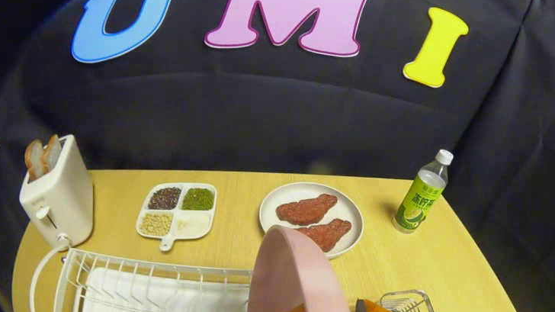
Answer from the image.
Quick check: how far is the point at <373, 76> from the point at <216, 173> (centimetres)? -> 45.8 cm
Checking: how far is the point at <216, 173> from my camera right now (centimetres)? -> 57.4 cm
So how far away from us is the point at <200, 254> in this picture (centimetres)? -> 36.8 cm
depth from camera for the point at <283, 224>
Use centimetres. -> 44.0 cm
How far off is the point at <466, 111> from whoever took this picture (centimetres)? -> 66.6 cm
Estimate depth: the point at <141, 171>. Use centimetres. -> 56.1 cm
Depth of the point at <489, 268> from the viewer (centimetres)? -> 33.4 cm
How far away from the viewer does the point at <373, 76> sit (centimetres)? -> 56.2 cm
